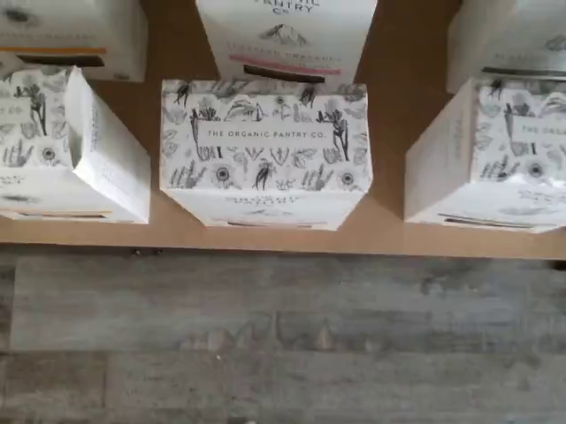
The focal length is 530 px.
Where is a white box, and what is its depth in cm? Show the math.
Position in the image: (260, 154)
Opposite edges: (162, 150), (370, 157)
Span in the image = √((370 - 162)² + (157 - 150)²) = 208 px
Real span ≈ 11.8 cm
Distance = focal length × real span / span in the image = 530 × 11.8 / 208 = 30.1 cm
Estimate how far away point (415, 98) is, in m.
0.50
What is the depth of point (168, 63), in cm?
50.5
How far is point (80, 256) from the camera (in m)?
0.54
